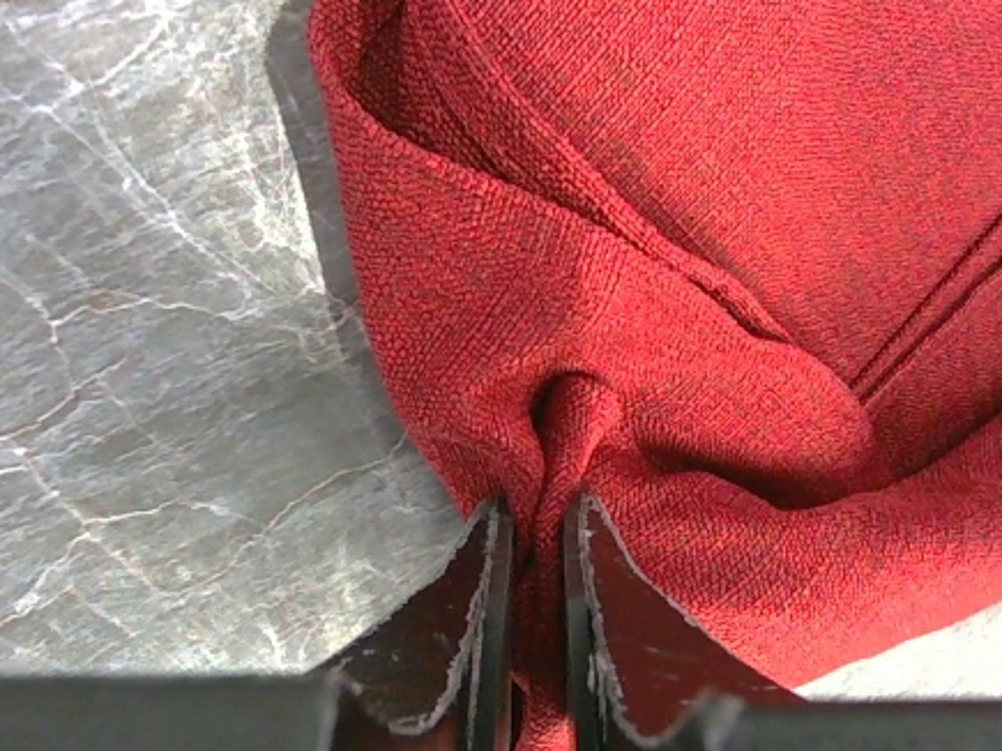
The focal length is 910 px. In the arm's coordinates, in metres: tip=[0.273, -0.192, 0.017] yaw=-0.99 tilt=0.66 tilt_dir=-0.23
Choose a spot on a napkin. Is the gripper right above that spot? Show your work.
Napkin: pixel (791, 148)
Spot straight below the gripper: (539, 516)
Gap right in the picture ≈ 0.055 m
Gap up in the picture ≈ 0.054 m
Picture right, in the arm's axes = (cos(yaw), sin(yaw)) = (cos(-0.99), sin(-0.99)) = (0.549, -0.836)
Picture up, in the arm's axes = (-sin(yaw), cos(yaw)) = (0.836, 0.549)
Move = gap right × picture right + gap up × picture up = 0.055 × (0.549, -0.836) + 0.054 × (0.836, 0.549) = (0.075, -0.016) m
Goal = tip + move = (0.273, -0.192) + (0.075, -0.016) = (0.348, -0.208) m
Distance to move = √(0.075² + (-0.016)²) = 0.077 m
Lined up (within 0.02 m)? 0.077 ≥ 0.02, so no
